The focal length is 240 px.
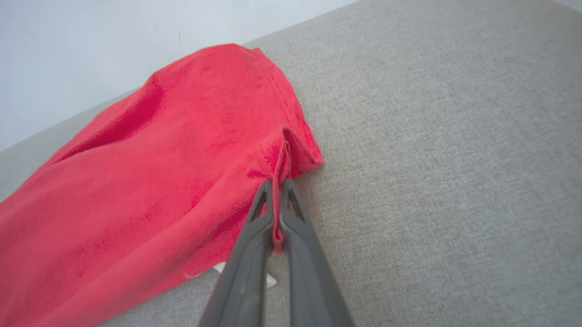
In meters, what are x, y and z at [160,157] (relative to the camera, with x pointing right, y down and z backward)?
(-0.110, -0.005, -0.193)

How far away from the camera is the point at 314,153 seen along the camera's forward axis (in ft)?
0.58

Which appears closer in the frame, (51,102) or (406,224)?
(406,224)

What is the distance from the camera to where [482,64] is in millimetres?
196

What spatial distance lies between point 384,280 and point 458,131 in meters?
0.12

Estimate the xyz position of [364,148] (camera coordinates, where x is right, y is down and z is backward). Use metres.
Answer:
(0.054, -0.011, -0.174)

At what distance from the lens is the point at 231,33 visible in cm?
49.6

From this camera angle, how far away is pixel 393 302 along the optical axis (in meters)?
0.12

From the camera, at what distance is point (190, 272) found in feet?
0.49

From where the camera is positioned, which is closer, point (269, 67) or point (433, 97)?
point (433, 97)

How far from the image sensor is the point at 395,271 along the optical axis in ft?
0.43

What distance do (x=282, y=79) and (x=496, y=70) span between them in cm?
18.2

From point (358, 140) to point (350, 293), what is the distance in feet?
0.34

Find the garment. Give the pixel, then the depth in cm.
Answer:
[171, 158], 19.2 cm

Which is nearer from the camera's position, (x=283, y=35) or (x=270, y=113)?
(x=270, y=113)

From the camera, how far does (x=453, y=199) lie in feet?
0.47

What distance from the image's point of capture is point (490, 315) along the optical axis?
0.370ft

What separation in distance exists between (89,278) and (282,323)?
142mm
